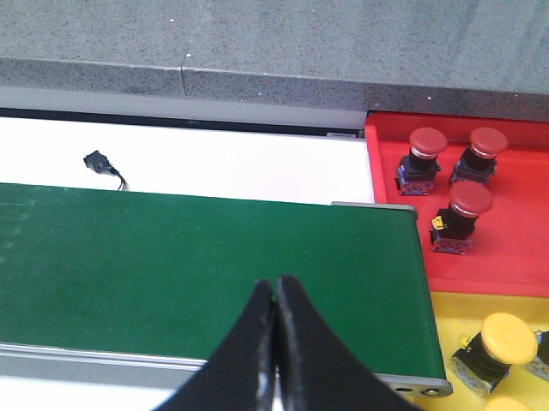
farther from camera (the yellow tray seen at (460, 312) vs the yellow button seen at (509, 340)) - the yellow tray
the red tray seen at (508, 260) z distance from camera - 435 mm
the yellow button seen at (509, 340) - width - 37 mm
